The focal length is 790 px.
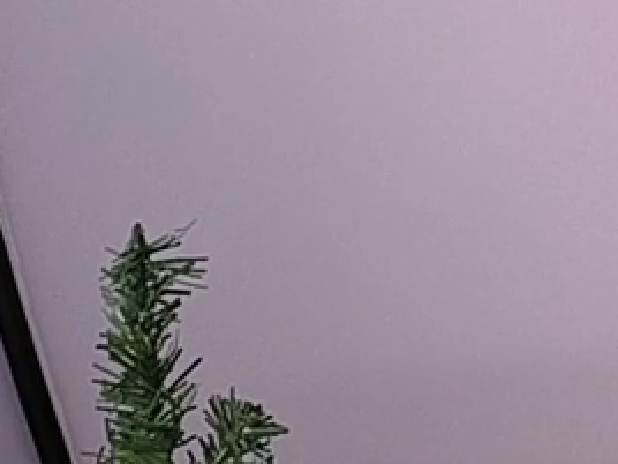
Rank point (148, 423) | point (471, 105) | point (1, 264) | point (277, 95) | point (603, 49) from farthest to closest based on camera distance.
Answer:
point (1, 264) → point (277, 95) → point (471, 105) → point (603, 49) → point (148, 423)

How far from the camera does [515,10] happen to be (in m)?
0.583

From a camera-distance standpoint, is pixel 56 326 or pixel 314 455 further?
pixel 56 326

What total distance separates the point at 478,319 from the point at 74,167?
48.5 cm

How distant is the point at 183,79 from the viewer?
76.3cm

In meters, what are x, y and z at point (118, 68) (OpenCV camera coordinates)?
(-0.199, -0.173, 0.805)

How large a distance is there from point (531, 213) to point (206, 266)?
339 mm

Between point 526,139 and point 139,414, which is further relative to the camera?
point 526,139

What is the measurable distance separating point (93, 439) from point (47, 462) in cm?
8.9

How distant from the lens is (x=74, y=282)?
0.910 meters

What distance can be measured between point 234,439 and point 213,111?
48.1 cm

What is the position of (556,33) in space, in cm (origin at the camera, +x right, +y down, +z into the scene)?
(18.9, -15.1, 57.1)

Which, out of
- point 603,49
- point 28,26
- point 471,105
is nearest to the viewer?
point 603,49

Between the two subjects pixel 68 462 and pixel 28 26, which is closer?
pixel 28 26

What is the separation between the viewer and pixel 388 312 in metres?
0.698

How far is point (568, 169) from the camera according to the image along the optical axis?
58.9cm

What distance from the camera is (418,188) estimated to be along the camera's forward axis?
65.7 centimetres

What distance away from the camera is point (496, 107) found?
1.996 ft

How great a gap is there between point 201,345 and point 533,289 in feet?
1.188

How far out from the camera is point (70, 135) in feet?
2.835

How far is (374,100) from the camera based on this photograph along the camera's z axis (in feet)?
2.172

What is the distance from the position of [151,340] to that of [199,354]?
0.525 metres

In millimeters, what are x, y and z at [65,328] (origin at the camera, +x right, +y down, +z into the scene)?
(-299, 119, 937)
